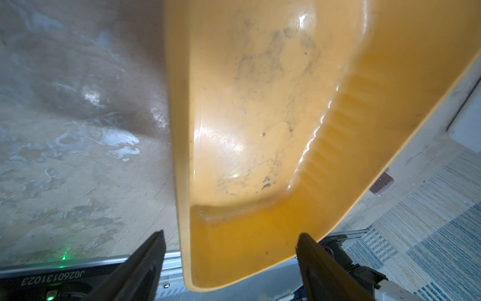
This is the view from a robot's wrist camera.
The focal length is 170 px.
**How far is the yellow tub @ (306, 86) from the end effector fingertips?**
12 cm.

